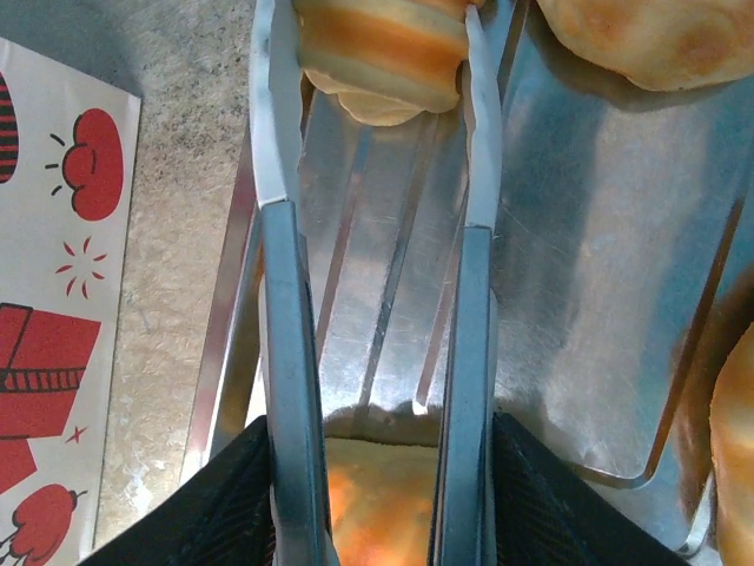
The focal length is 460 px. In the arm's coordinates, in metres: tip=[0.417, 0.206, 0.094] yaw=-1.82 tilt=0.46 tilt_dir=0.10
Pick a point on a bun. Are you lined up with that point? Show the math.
Bun: pixel (660, 35)
Spot straight below the gripper: (421, 352)
Error right in the picture ≈ 0.073 m
Error up in the picture ≈ 0.100 m
Picture right, in the arm's axes = (cos(yaw), sin(yaw)) = (cos(-1.82), sin(-1.82)) = (-0.247, -0.969)
Picture up, in the arm's axes = (-sin(yaw), cos(yaw)) = (0.969, -0.247)
Move = error right × picture right + error up × picture up = 0.073 × (-0.247, -0.969) + 0.100 × (0.969, -0.247) = (0.079, -0.095) m
Goal = tip + move = (0.417, 0.206) + (0.079, -0.095) = (0.496, 0.111) m
Length of the move = √(0.079² + (-0.095)²) = 0.124 m
Lined up (within 0.02 m)? 0.124 ≥ 0.02, so no
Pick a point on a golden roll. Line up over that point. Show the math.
Golden roll: pixel (383, 47)
Spot straight below the gripper: (421, 352)
Error right in the picture ≈ -0.006 m
Error up in the picture ≈ 0.097 m
Picture right, in the arm's axes = (cos(yaw), sin(yaw)) = (cos(-1.82), sin(-1.82)) = (-0.247, -0.969)
Picture up, in the arm's axes = (-sin(yaw), cos(yaw)) = (0.969, -0.247)
Move = error right × picture right + error up × picture up = -0.006 × (-0.247, -0.969) + 0.097 × (0.969, -0.247) = (0.095, -0.018) m
Goal = tip + move = (0.417, 0.206) + (0.095, -0.018) = (0.512, 0.188) m
Length of the move = √(0.095² + (-0.018)²) = 0.097 m
Already lined up (within 0.02 m)? 0.097 ≥ 0.02, so no
